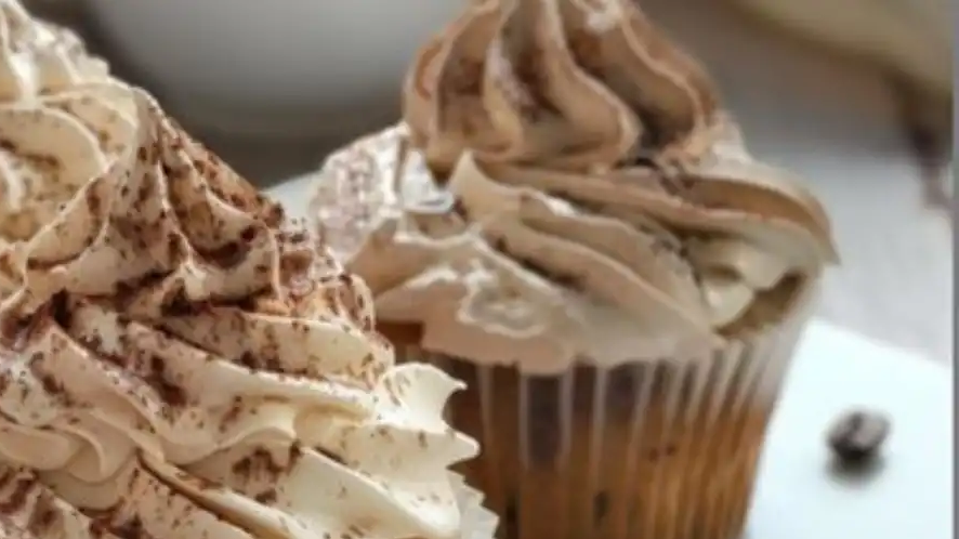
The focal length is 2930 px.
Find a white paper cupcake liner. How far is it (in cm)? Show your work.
Pixel: (621, 460)
Edge pixels: (485, 499), (770, 412)
Apparent size = √((770 - 485)² + (499 - 412)²) = 298 px
Actual size ≈ 4.6 cm
Distance = focal length · actual size / apparent size = 2930 · 4.6 / 298 = 45.2 cm
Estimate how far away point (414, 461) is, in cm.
38.4
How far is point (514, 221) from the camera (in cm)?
43.9
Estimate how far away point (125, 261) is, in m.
0.383
